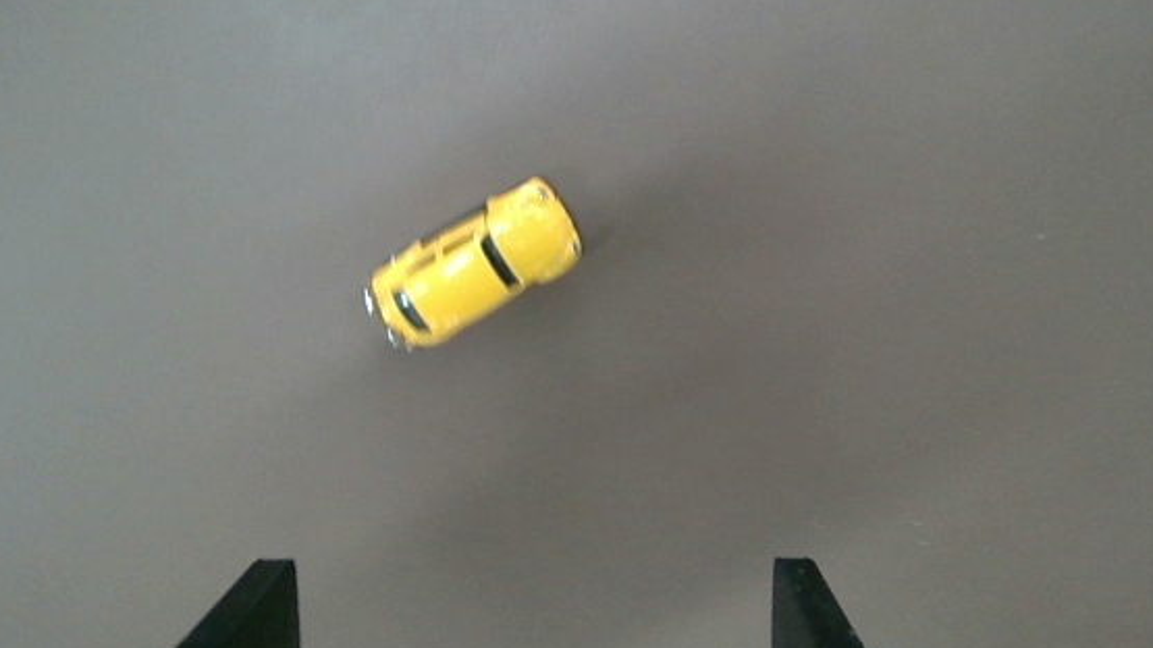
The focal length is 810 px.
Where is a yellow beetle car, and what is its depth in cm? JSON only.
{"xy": [514, 244], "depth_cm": 38.0}
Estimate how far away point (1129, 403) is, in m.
0.470
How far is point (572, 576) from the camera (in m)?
0.474
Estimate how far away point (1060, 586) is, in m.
0.503
